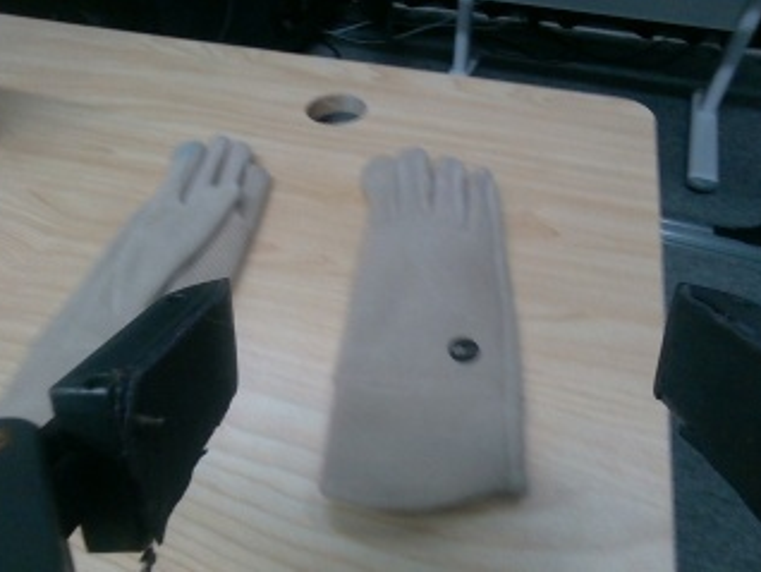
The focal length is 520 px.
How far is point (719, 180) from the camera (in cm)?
133.2
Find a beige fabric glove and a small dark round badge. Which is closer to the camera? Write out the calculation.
Beige fabric glove: at (424, 453), depth ~ 21.4 cm
Small dark round badge: at (463, 350), depth ~ 24.8 cm
Compare the depths: 21.4 < 24.8
Closer: beige fabric glove
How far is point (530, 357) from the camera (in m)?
0.262
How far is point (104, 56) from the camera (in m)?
0.501
